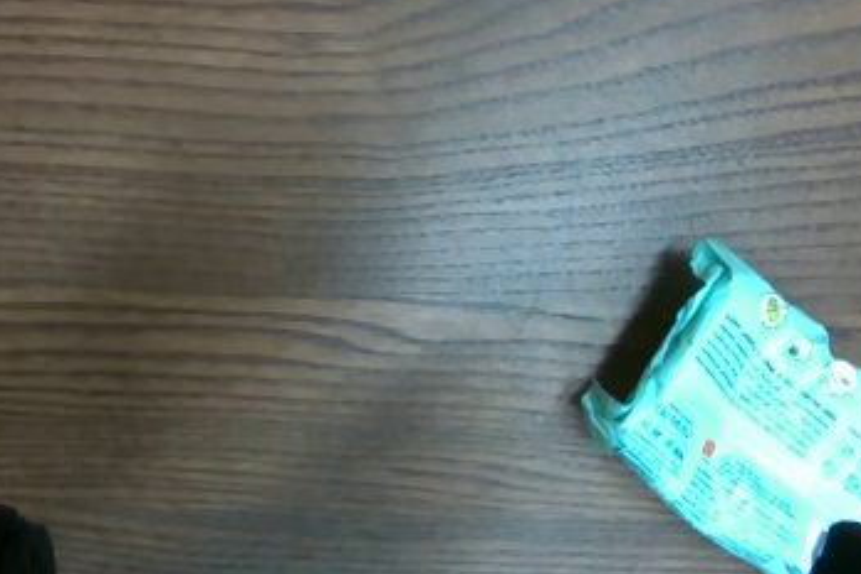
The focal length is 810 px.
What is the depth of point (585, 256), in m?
0.271
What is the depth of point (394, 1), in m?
0.267
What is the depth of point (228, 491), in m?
0.265
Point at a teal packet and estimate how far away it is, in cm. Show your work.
Pixel: (775, 439)
Edges: (702, 530), (836, 358)
Apparent size = √((836 − 702)² + (530 − 358)²) = 218 px
Actual size ≈ 6.8 cm
Distance from the camera = focal length × actual size ÷ apparent size = 810 × 6.8 ÷ 218 = 25.3 cm
